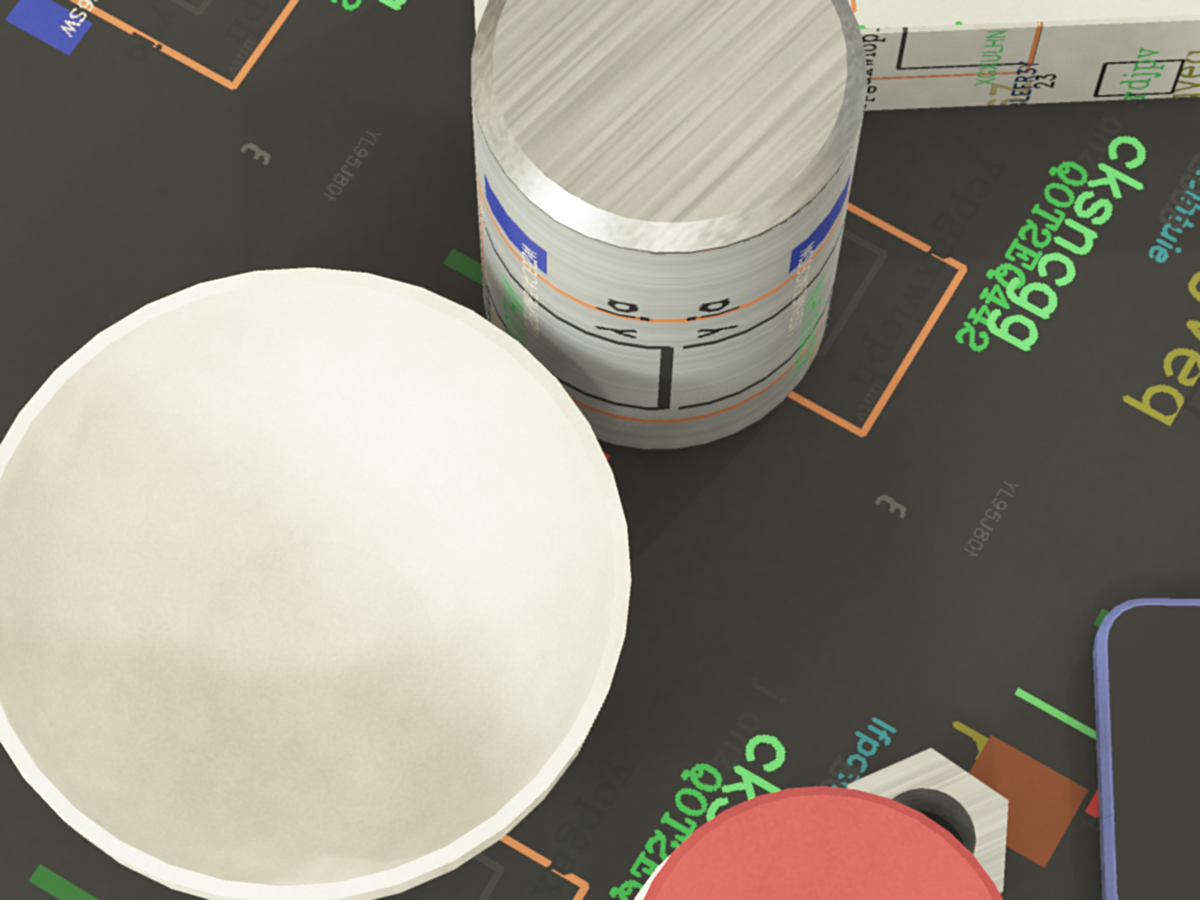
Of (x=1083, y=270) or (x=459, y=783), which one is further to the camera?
(x=1083, y=270)

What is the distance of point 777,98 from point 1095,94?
0.142 metres

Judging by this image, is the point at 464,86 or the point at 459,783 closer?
the point at 459,783

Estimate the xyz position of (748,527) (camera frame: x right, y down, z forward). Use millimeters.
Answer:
(31, 16, 734)

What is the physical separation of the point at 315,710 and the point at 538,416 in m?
0.078

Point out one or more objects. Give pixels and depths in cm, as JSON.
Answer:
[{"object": "can", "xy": [666, 199], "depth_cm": 64.0}]

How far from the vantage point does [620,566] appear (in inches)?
26.48

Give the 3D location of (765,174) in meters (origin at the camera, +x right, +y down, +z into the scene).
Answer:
(0.030, -0.051, 0.642)

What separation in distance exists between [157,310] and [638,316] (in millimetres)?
97

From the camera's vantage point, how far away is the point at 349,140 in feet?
2.512

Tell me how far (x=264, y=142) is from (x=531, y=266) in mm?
115

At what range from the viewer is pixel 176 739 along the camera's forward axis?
2.333 ft

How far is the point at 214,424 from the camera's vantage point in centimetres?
72.0

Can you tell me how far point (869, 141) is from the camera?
2.514ft

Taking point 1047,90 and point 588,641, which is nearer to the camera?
point 588,641

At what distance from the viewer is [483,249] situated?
0.710 meters

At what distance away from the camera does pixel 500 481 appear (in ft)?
2.347

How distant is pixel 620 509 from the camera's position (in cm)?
67.7
